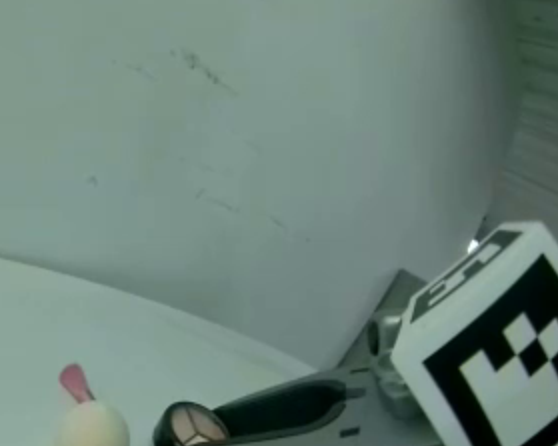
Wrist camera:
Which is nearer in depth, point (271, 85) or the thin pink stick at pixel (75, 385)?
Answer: The thin pink stick at pixel (75, 385), I think.
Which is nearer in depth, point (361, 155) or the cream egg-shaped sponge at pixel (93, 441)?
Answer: The cream egg-shaped sponge at pixel (93, 441), I think.
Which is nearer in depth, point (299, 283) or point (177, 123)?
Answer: Point (177, 123), I think.
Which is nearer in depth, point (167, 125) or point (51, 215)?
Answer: Point (51, 215), I think.
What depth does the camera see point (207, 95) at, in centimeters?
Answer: Roughly 41.9 cm from the viewpoint.
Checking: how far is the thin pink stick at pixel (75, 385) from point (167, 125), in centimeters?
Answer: Somewhere around 33.8 cm.
